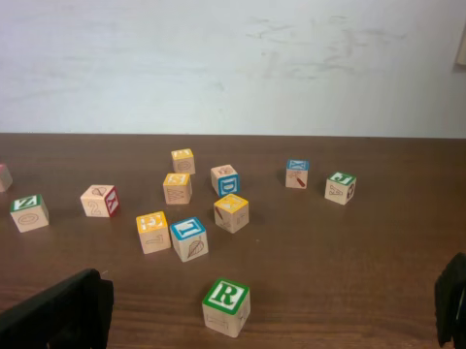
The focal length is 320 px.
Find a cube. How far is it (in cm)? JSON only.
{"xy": [229, 206], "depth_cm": 36.6}
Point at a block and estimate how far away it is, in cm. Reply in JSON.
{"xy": [227, 299], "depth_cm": 25.7}
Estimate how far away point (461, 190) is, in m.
0.453
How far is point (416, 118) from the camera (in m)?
0.602
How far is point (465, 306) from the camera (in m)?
0.080
